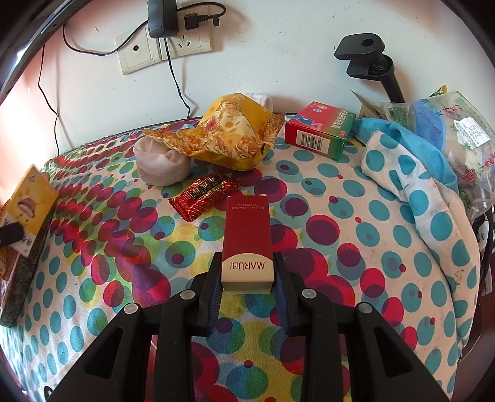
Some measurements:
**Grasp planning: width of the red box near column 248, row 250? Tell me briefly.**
Looks like 28 mm.

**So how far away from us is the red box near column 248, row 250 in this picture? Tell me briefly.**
108 mm from the camera.

